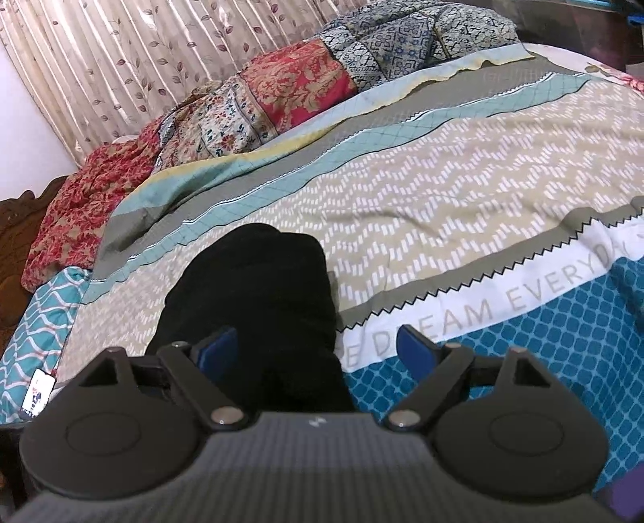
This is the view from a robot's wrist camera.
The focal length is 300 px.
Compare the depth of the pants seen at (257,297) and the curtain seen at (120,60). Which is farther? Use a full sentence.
When the pants seen at (257,297) and the curtain seen at (120,60) are compared by camera distance, the farther is the curtain.
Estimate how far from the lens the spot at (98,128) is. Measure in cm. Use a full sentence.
From the viewpoint of this photo, the spot at (98,128) is 114.0 centimeters away.
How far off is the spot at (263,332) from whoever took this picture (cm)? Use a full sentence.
In this image, the depth of the spot at (263,332) is roughly 19.3 centimeters.
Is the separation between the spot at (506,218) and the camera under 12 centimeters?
no
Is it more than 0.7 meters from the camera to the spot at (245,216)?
no
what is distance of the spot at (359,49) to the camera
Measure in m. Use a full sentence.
In this image, the depth of the spot at (359,49) is roughly 0.596 meters.
